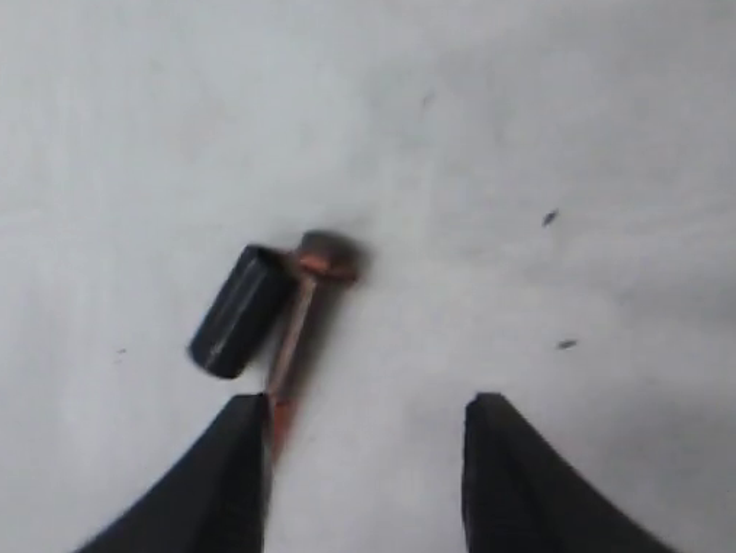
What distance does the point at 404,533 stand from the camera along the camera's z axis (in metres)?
0.205

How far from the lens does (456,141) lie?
187mm

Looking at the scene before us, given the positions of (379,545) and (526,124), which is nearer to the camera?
(526,124)

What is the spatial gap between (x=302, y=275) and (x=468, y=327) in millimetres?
49

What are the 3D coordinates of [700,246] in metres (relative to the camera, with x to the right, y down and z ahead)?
(0.080, -0.007, 0.173)

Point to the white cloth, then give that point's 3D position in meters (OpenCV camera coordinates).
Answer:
(617, 109), at (0.061, -0.041, 0.174)

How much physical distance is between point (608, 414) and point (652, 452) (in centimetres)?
1.4

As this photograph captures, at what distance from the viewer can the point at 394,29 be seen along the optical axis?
0.187 metres

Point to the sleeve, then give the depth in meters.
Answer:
[238, 311], 0.198 meters

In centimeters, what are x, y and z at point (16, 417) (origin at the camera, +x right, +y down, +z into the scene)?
(-11.8, 4.7, 24.1)

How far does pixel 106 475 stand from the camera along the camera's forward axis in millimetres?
233

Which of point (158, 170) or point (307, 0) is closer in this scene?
point (307, 0)

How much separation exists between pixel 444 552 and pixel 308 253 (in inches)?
3.62

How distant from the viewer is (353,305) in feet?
0.661

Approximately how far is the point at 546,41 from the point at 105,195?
0.139m

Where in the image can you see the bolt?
(298, 328)

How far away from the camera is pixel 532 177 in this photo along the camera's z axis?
18.2 cm

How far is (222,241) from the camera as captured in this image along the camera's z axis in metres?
0.211

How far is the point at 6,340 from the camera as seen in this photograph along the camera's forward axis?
23.9cm
